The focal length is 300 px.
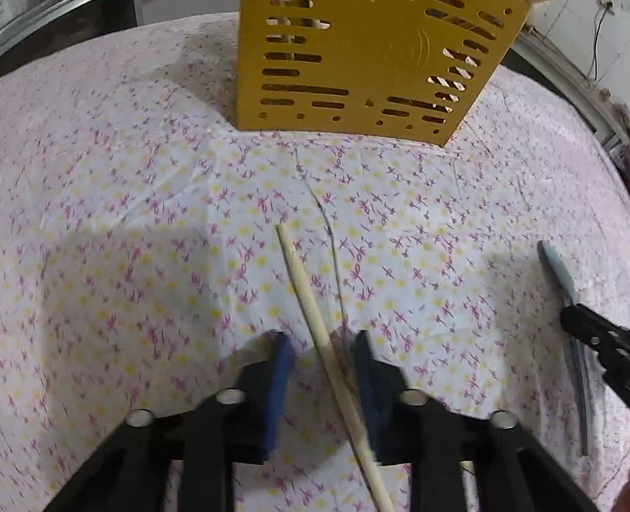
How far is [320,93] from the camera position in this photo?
6.07 inches

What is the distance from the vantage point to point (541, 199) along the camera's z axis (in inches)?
7.97

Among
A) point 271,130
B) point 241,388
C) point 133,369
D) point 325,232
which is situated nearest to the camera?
point 241,388

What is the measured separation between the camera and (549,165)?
0.232 meters

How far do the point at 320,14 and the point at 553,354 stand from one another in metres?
0.237

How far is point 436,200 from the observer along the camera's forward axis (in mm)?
172

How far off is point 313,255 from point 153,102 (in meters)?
0.153

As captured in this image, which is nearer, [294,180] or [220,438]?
[220,438]

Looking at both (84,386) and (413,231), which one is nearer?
(84,386)

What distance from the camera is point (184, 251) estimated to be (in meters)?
0.131

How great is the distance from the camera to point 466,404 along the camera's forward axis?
0.124 m

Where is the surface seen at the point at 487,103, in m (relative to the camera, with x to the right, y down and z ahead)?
(0.177, -0.160, 0.247)

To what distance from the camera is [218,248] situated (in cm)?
13.5

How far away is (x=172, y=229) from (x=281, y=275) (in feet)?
0.190

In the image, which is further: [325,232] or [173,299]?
[325,232]

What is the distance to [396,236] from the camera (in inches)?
6.13

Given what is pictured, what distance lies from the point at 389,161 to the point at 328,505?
0.188 m

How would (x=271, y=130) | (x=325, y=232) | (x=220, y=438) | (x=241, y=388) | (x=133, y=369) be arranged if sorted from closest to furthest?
1. (x=220, y=438)
2. (x=241, y=388)
3. (x=133, y=369)
4. (x=325, y=232)
5. (x=271, y=130)

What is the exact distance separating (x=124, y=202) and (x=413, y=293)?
6.17 inches

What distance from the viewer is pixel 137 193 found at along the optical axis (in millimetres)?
138

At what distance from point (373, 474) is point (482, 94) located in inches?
13.49

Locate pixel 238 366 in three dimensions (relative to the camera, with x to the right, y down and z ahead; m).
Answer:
(-0.032, 0.045, 0.116)

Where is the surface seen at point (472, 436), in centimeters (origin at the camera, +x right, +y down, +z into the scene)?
(3.7, 4.2, 5.5)
